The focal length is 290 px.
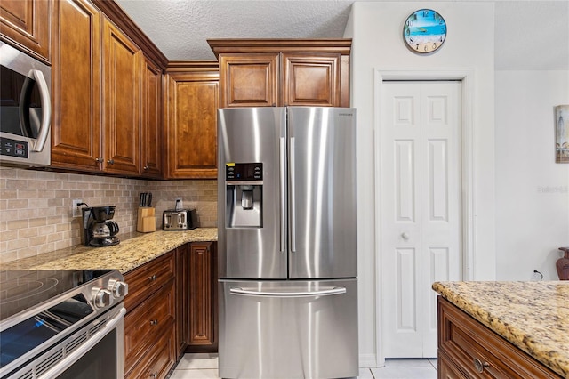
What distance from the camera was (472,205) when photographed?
2230mm

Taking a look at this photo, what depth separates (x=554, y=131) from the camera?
3.42 meters

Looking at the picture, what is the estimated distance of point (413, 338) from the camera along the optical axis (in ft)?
7.49

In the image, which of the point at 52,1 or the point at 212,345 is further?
the point at 212,345

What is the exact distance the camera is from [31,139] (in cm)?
118

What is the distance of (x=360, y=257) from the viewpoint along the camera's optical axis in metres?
2.20

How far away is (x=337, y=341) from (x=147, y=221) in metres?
1.86

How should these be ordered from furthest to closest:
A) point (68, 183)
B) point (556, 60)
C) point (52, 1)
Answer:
point (556, 60)
point (68, 183)
point (52, 1)

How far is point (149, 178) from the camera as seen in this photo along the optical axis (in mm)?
2572

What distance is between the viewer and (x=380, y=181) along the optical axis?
7.30ft

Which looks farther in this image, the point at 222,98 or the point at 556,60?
the point at 556,60

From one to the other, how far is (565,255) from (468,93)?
249cm

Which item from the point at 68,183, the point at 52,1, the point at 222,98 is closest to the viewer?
the point at 52,1

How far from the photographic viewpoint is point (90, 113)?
1.65 metres

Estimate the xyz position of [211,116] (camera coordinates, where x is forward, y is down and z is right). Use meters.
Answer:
(2.67, -0.67, -0.68)

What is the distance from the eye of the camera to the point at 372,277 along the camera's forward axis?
7.22 ft

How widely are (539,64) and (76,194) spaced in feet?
15.5

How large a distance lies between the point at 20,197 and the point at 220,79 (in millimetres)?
1453

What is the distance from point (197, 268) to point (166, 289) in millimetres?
371

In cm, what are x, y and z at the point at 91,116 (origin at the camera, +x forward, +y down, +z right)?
(165, -42, -110)

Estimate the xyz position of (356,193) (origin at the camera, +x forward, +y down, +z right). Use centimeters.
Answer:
(208, 3, 52)

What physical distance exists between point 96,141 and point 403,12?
2.34 m

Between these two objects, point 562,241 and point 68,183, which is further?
point 562,241
